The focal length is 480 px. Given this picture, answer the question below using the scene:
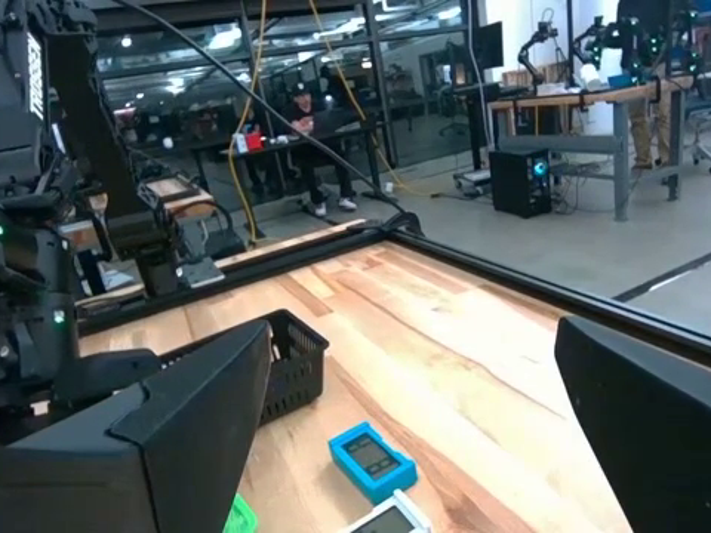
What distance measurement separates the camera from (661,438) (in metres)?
0.072

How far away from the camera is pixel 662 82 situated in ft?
9.708

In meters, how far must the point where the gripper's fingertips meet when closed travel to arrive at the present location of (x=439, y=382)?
0.335

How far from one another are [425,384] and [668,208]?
3518 millimetres

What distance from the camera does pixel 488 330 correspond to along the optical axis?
0.497 metres

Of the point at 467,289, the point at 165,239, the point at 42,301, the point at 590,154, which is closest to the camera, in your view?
the point at 42,301

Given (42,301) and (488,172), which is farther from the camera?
(488,172)

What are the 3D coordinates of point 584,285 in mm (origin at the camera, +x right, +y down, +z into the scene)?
(1174, 95, 2410)

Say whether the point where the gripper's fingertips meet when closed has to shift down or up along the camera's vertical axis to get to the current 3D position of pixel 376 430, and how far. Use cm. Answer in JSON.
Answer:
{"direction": "down", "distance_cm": 11.2}

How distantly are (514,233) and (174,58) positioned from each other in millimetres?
3200

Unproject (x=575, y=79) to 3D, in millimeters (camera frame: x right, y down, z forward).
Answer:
(1513, -1287, 3222)

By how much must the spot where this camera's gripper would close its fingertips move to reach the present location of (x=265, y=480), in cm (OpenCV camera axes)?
(-8.1, 13.8, 24.8)

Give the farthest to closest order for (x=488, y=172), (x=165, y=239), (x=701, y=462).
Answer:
(x=488, y=172)
(x=165, y=239)
(x=701, y=462)

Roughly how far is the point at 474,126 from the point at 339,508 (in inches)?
177.51

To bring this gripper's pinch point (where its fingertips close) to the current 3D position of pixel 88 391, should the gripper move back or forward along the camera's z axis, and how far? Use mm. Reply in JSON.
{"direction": "forward", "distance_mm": 213}

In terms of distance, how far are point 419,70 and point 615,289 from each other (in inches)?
119.30

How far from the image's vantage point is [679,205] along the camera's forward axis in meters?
3.229

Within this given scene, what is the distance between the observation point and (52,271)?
36.2cm

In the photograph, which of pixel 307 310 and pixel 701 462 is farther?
pixel 307 310

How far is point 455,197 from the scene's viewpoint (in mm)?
4530

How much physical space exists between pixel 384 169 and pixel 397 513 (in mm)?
4526

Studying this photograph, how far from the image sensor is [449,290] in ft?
1.991

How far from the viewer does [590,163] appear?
3.508m

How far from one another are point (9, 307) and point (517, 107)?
356.1 centimetres

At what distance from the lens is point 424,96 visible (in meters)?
4.573

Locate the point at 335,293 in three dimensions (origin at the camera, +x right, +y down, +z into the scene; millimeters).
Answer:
(-26, 38, 667)

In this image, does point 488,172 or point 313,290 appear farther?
point 488,172
